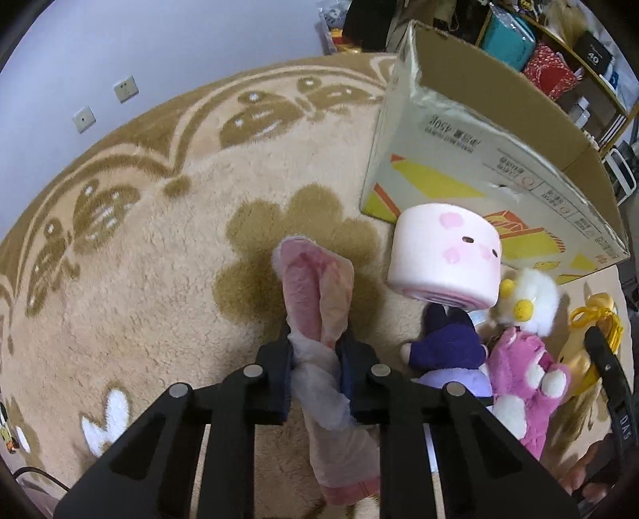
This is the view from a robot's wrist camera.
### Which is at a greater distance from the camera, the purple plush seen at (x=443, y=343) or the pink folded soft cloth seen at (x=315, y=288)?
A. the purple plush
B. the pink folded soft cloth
A.

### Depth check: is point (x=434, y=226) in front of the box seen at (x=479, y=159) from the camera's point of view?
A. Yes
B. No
B.

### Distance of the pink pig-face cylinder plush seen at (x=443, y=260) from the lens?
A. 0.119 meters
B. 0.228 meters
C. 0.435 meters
A.

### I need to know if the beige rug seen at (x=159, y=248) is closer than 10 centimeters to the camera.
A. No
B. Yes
A.

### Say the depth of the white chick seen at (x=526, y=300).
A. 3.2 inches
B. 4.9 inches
B.

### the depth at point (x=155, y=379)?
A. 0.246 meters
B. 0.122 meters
B.

